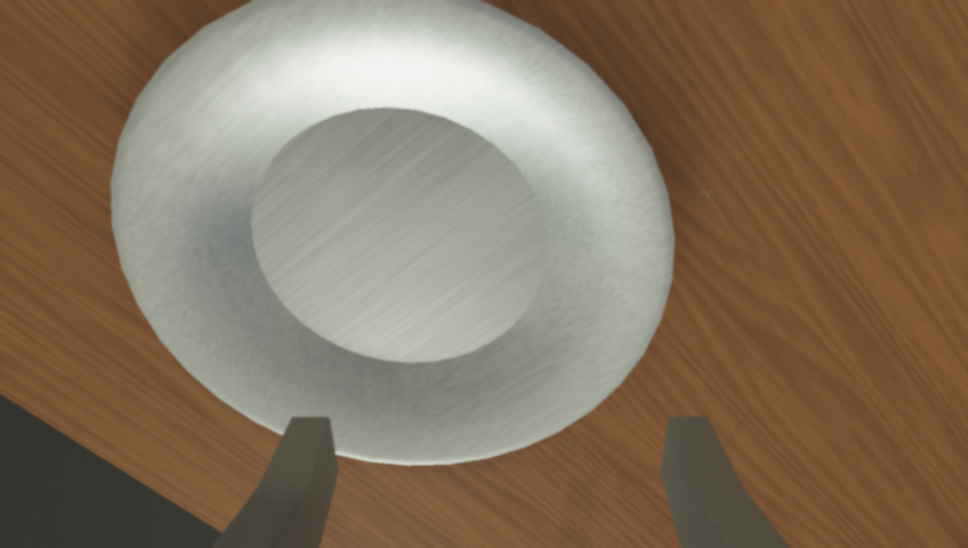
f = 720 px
remaining stroke from the jaw tips to the plate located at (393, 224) (mm): 75
pre-approach end effector alignment for the plate (mm): left 31, then up 16
pre-approach end effector alignment for point (95, 196) (mm): left 122, then up 21
forward end effector travel left to point (95, 196) (mm): 82
end effector to point (2, 380) axial (mm): 86
fingertip-to-point (499, 99) distance (mm): 87
